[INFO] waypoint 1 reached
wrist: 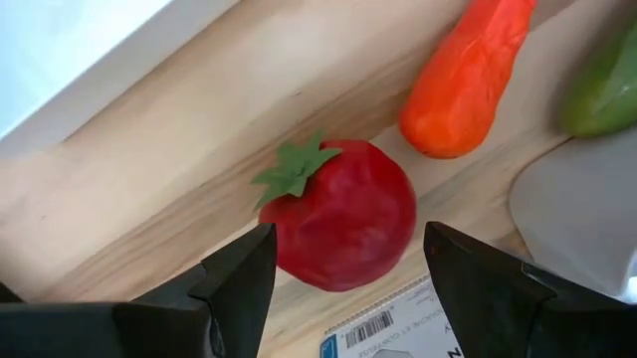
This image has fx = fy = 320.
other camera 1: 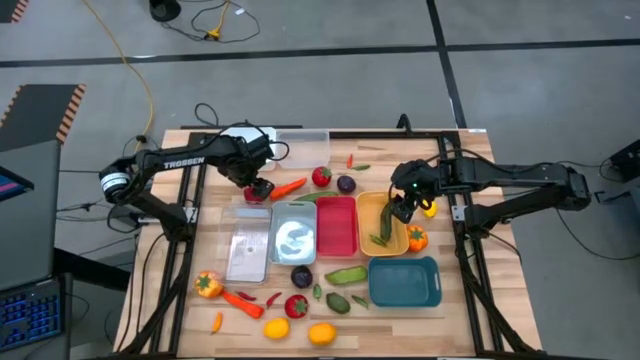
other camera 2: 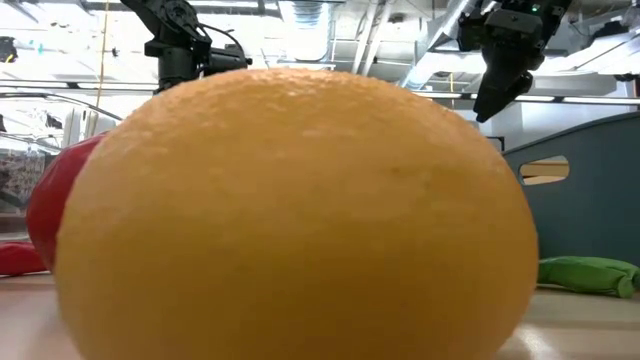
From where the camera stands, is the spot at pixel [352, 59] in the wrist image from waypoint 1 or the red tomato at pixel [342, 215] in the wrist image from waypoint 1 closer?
red tomato at pixel [342, 215] in the wrist image from waypoint 1
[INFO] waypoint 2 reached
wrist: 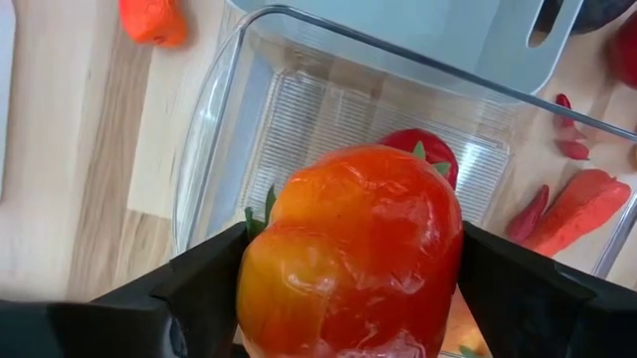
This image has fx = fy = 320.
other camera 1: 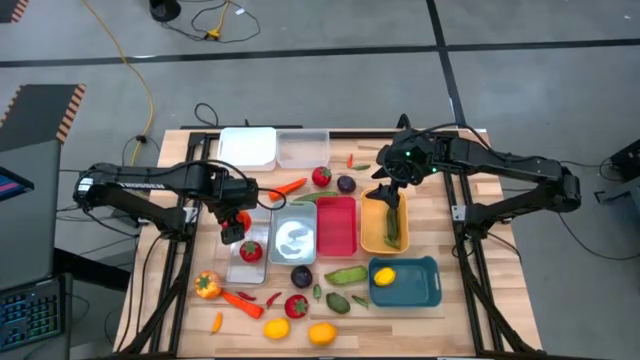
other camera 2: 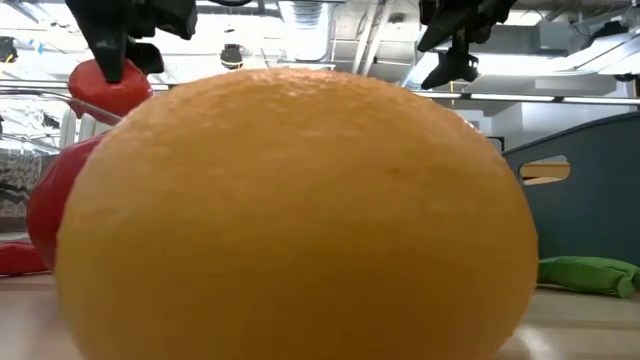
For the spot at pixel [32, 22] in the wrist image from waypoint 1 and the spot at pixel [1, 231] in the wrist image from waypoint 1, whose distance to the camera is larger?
spot at pixel [1, 231] in the wrist image from waypoint 1
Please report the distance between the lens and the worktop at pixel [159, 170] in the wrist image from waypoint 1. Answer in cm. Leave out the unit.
17.3
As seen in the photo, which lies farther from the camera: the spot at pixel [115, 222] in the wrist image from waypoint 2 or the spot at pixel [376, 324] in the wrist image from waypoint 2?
spot at pixel [115, 222] in the wrist image from waypoint 2
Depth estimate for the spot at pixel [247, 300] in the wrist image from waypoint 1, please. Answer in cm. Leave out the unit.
7.7
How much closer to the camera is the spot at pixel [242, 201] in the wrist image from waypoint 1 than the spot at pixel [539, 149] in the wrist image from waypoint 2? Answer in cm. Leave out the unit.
9.7
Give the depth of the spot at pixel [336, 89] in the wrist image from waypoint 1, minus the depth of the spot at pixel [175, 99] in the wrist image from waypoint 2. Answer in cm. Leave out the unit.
-8.1
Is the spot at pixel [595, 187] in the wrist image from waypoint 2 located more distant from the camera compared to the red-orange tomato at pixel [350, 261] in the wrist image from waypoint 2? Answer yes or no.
Yes.
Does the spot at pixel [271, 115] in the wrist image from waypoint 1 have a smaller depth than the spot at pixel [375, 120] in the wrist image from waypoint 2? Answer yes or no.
Yes.
